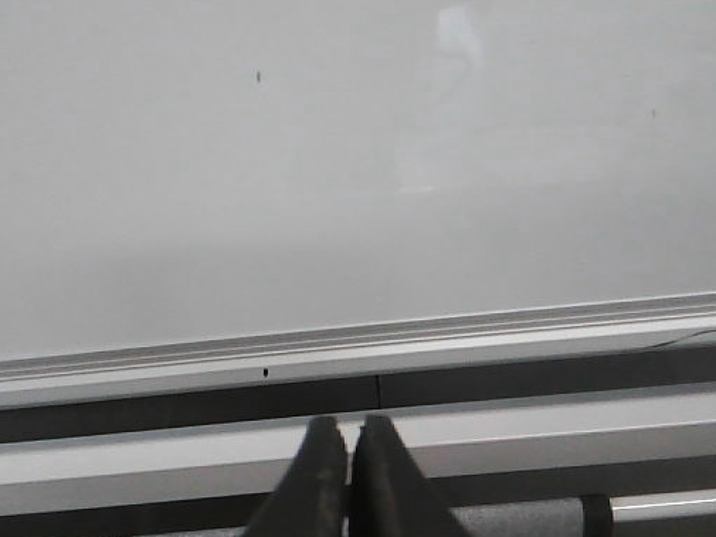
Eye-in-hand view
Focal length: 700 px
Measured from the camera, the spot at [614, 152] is 0.185 m away.
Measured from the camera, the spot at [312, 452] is 0.096 m away.
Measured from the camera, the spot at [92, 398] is 0.231 m away.
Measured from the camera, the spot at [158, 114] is 0.176 m away.
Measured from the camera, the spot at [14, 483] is 0.242 m away.
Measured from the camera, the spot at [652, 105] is 0.178 m away.
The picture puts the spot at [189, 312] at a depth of 0.210 m.
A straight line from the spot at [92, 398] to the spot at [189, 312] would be 0.052 m long.
